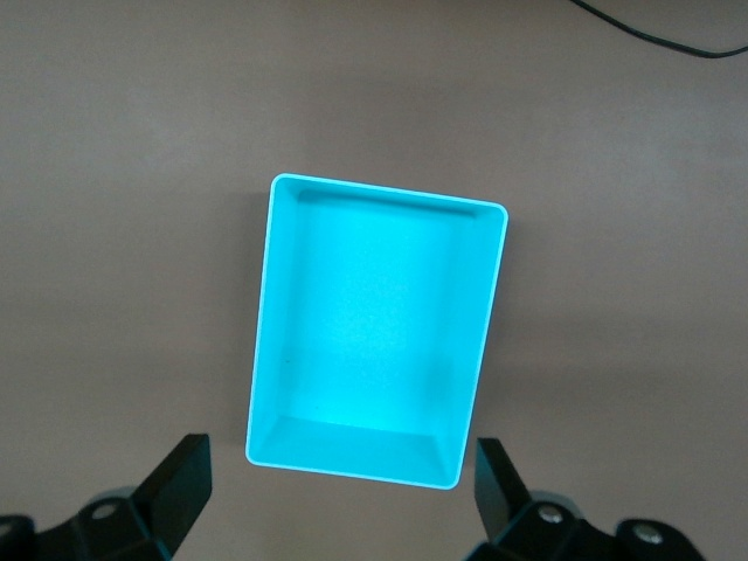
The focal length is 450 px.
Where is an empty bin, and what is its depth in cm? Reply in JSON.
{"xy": [352, 451], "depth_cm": 53.4}
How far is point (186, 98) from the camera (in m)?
0.527
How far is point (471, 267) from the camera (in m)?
0.536
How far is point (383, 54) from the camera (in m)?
0.518
